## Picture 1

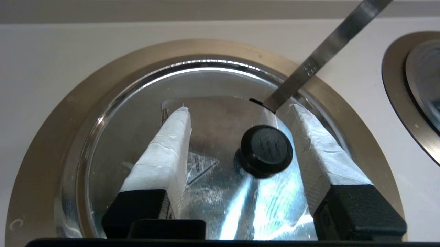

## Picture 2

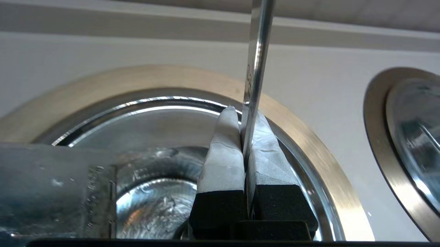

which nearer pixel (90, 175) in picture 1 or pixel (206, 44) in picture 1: pixel (90, 175) in picture 1
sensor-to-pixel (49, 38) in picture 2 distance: 21 cm
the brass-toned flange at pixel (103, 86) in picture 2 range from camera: 19 cm
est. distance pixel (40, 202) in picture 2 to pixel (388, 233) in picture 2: 28 cm
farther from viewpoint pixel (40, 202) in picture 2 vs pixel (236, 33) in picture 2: pixel (236, 33) in picture 2
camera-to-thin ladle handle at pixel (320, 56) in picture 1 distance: 19 cm
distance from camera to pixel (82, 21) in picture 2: 21 cm
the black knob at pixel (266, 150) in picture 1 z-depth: 18 cm
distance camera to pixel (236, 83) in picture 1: 24 cm
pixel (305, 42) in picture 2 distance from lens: 31 cm
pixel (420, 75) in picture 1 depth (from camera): 29 cm
